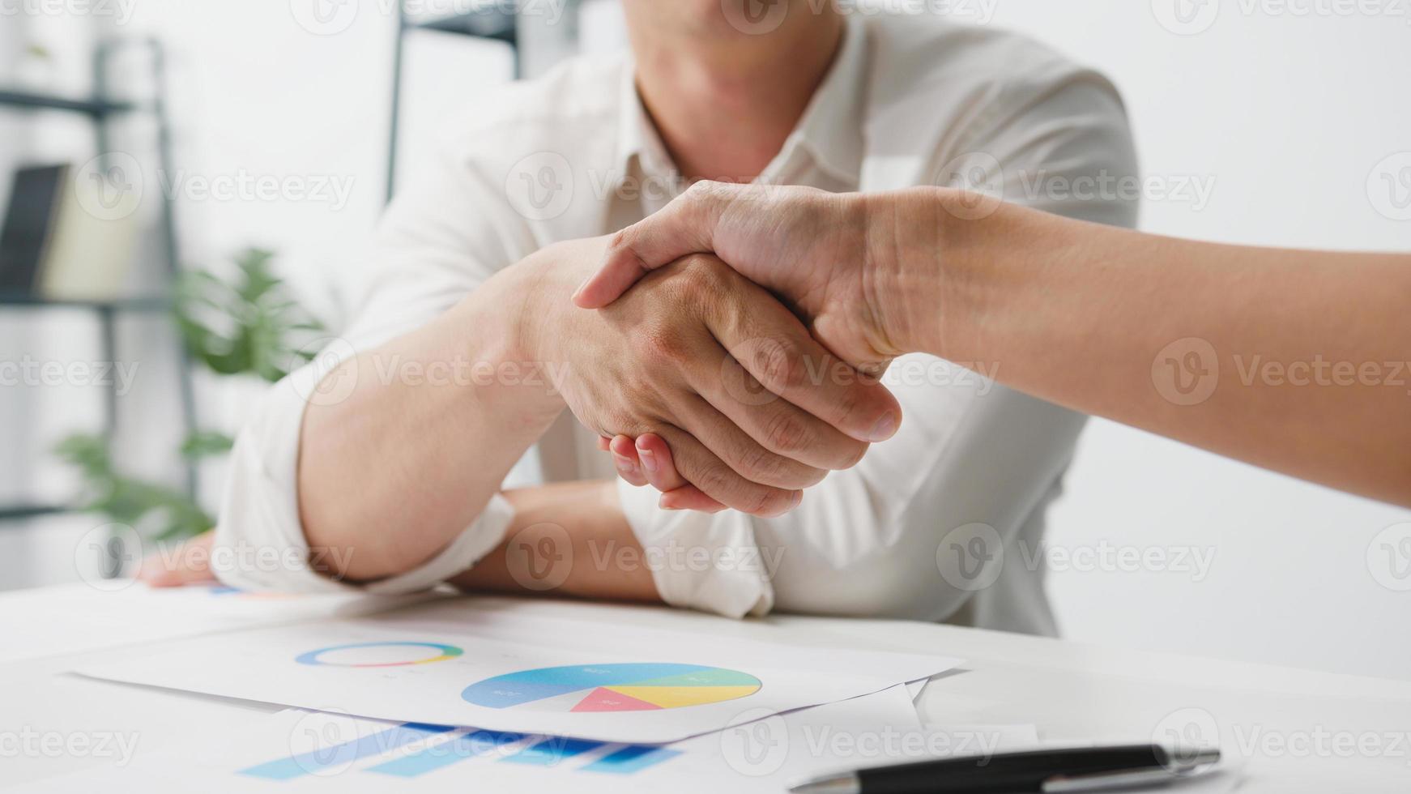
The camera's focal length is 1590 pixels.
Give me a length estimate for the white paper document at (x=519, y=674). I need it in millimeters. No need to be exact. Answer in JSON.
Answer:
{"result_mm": 354}
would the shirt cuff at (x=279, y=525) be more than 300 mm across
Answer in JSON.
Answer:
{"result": false}
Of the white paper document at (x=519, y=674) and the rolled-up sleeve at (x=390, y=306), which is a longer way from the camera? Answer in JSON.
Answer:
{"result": "rolled-up sleeve"}
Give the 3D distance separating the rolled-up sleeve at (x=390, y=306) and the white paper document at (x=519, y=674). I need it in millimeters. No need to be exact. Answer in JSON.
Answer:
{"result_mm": 341}
